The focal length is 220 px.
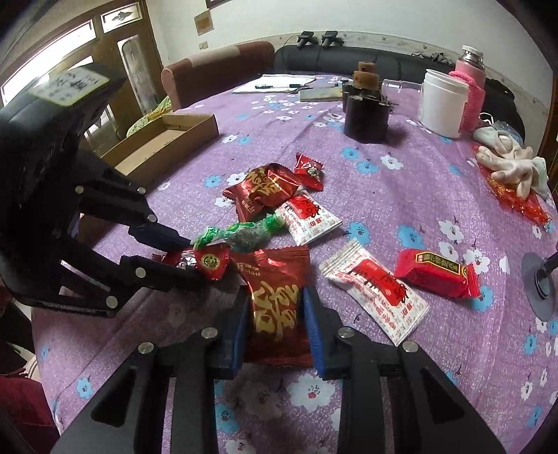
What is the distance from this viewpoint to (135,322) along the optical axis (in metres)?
0.133

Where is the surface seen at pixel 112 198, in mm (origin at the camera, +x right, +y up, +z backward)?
(-117, 26, -117)

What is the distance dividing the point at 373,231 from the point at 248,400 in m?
0.150

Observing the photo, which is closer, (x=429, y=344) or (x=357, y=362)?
(x=357, y=362)

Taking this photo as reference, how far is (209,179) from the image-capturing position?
23.5 centimetres

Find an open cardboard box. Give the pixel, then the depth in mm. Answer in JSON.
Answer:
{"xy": [164, 140], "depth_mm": 351}

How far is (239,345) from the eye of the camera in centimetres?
7.7

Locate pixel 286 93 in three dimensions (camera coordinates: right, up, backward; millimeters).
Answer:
(21, 343, -438)

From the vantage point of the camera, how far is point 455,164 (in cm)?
19.0

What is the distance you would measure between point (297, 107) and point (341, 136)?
0.166m

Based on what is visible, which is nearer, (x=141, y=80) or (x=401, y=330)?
(x=401, y=330)

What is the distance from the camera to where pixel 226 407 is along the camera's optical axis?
3.69 inches

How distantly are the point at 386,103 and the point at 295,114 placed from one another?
0.557 feet

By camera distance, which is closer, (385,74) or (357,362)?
(357,362)

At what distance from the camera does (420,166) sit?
7.84 inches

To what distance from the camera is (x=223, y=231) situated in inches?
6.15

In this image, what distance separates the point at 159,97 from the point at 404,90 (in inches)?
139.88

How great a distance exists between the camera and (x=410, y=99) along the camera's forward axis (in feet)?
0.904
